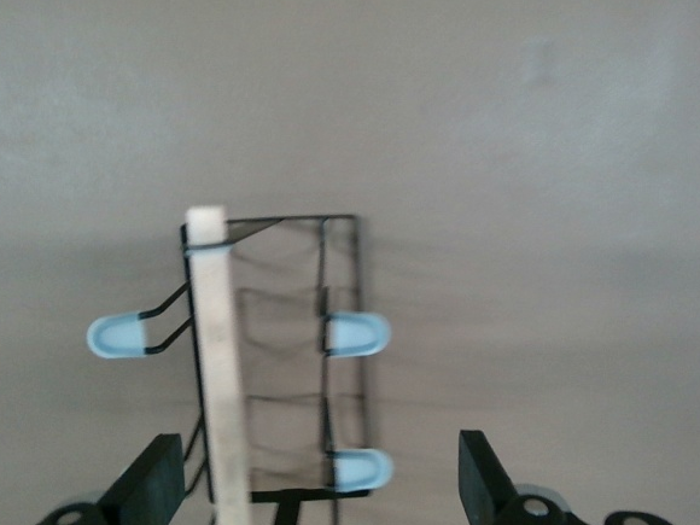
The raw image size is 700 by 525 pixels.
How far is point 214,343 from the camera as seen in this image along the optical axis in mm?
185

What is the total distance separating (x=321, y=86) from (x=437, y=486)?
330 millimetres

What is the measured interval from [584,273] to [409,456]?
20.2 centimetres

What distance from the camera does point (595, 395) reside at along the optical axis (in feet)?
1.227

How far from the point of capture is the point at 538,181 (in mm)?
349

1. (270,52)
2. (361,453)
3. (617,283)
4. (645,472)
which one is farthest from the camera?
(645,472)

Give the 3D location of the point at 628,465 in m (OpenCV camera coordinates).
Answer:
(0.231, 0.169, 0.383)

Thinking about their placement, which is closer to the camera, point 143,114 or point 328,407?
point 143,114

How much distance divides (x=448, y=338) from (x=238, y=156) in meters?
0.211

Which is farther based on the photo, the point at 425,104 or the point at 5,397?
the point at 5,397

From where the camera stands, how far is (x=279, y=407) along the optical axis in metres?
0.372

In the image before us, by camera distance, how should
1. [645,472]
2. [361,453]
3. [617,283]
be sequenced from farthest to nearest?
1. [645,472]
2. [617,283]
3. [361,453]

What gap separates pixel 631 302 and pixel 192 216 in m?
0.340

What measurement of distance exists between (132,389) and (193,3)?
292 mm

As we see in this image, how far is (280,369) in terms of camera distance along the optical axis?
367 mm

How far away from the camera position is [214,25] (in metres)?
0.330

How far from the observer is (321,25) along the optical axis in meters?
0.331

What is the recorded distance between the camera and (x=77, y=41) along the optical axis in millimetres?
331

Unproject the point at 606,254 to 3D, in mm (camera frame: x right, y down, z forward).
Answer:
(198, -7, 358)

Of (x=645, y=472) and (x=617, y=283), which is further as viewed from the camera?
(x=645, y=472)

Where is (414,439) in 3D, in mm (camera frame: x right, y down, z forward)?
(52, 144, 377)

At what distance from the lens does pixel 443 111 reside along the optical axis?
341 mm

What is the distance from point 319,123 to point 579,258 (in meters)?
0.223
